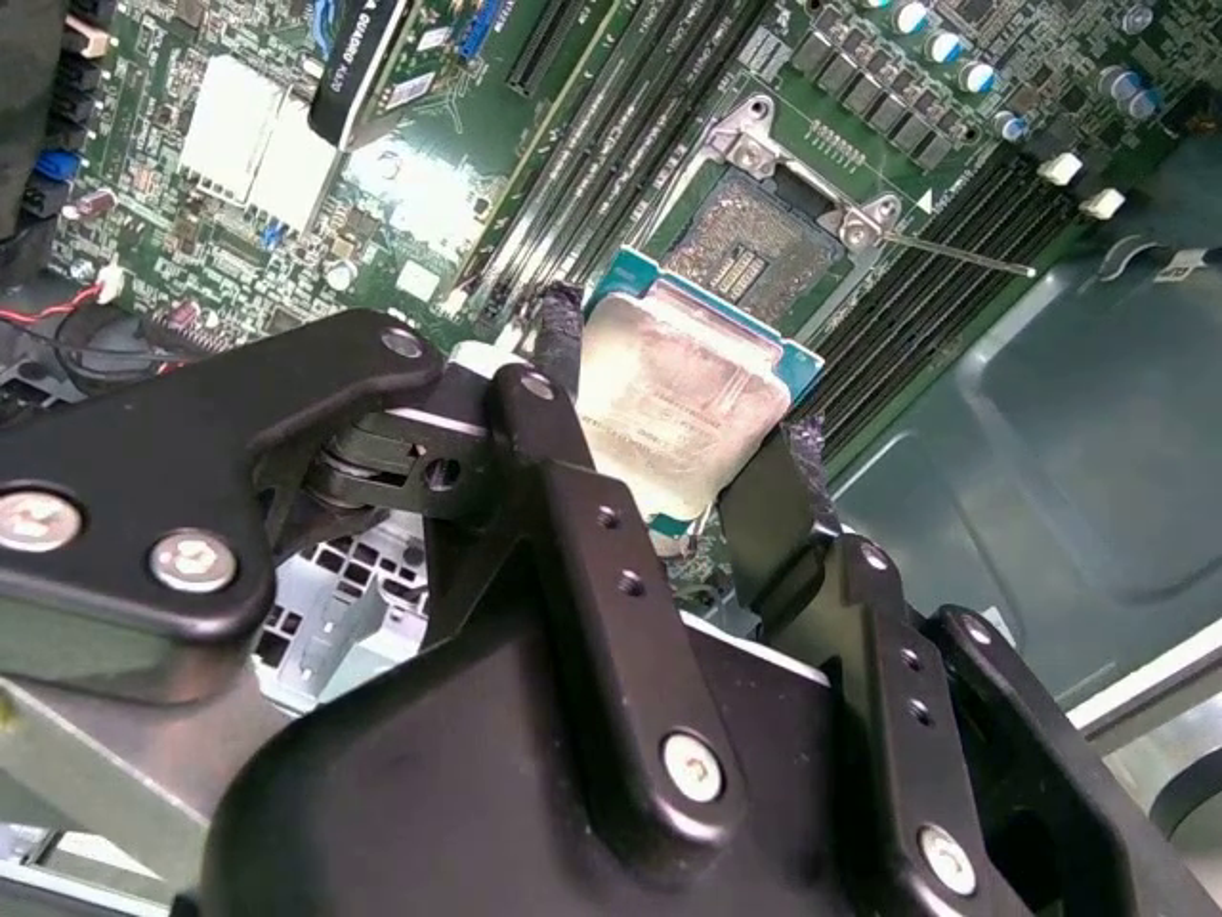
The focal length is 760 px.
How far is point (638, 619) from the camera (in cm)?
7.4
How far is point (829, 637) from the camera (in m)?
0.10
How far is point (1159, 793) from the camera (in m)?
0.32
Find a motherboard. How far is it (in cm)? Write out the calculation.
Pixel: (867, 170)
Edges: (62, 231), (1089, 231)
Size in pixels = 1089 - 62 = 1027 px
Actual size ~ 36.3 cm
Depth = focal length * actual size / size in pixels = 760 * 36.3 / 1027 = 26.9 cm
